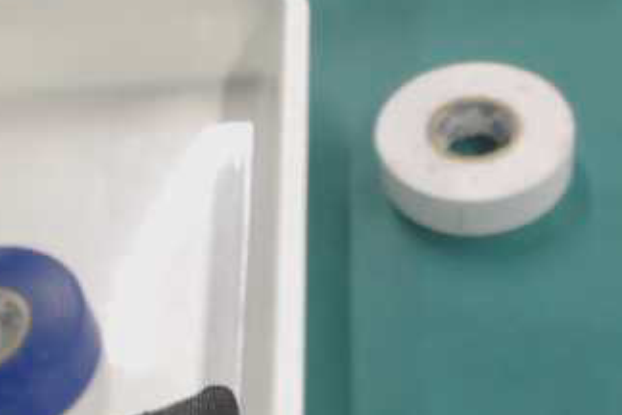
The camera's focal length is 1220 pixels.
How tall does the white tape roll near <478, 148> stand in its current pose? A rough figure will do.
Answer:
19 millimetres
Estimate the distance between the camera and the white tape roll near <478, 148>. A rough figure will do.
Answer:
489 millimetres
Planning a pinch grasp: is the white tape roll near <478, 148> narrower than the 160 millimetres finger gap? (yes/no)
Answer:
Yes
